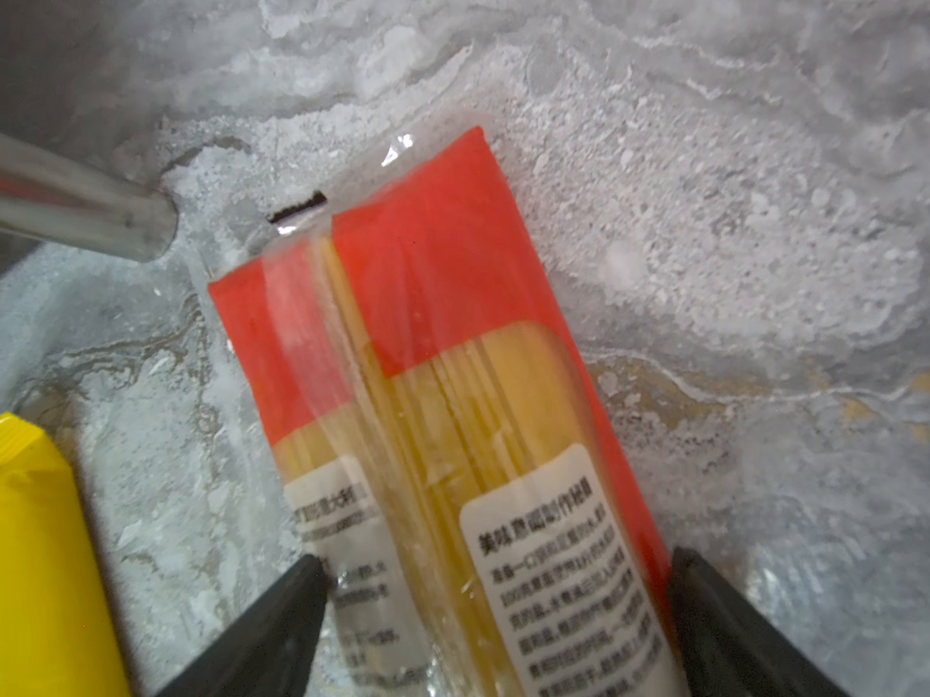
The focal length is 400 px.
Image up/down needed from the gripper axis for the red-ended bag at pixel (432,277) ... up
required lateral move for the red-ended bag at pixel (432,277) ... left
